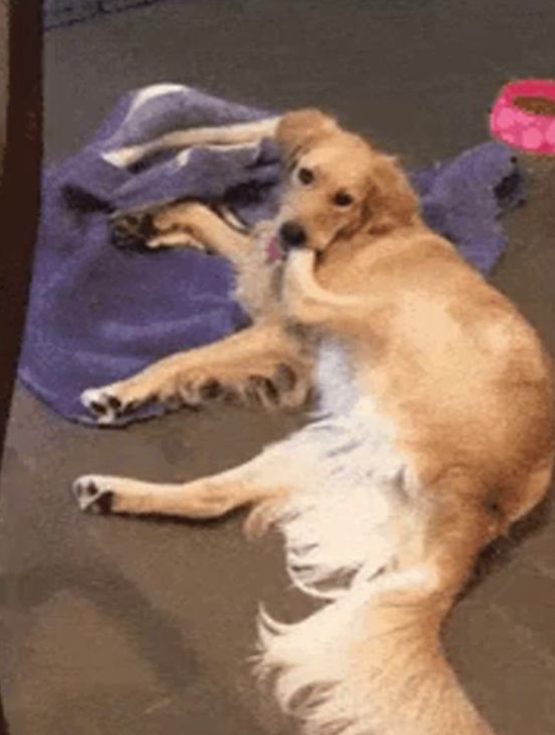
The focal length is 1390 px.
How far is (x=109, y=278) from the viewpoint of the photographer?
6.70ft

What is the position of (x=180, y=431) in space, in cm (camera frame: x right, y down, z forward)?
(-13, 8, 181)

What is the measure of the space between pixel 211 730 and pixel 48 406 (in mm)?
554

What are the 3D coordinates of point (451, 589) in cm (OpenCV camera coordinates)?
(19, 24, 153)

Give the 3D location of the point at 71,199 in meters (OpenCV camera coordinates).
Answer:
(-0.32, -0.26, 2.17)

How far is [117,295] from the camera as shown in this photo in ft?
6.62

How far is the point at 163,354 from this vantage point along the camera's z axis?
1906 mm

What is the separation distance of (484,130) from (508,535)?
3.62ft

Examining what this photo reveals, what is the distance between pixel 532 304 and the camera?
210cm

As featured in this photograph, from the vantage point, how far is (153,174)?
86.5 inches

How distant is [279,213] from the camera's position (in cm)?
200

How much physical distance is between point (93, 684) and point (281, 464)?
0.39 meters

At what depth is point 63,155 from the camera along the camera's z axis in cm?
235

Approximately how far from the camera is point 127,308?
1993mm

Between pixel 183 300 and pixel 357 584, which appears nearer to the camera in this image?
pixel 357 584

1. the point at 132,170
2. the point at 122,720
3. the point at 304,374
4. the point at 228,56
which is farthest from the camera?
the point at 228,56

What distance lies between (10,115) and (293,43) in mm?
2107

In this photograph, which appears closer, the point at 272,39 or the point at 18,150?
the point at 18,150

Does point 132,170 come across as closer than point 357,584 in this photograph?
No

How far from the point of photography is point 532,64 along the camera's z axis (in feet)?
9.25

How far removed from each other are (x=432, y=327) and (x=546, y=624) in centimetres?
39

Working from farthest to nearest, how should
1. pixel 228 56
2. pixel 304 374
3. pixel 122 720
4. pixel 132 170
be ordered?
pixel 228 56 → pixel 132 170 → pixel 304 374 → pixel 122 720

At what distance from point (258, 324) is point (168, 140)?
529 mm
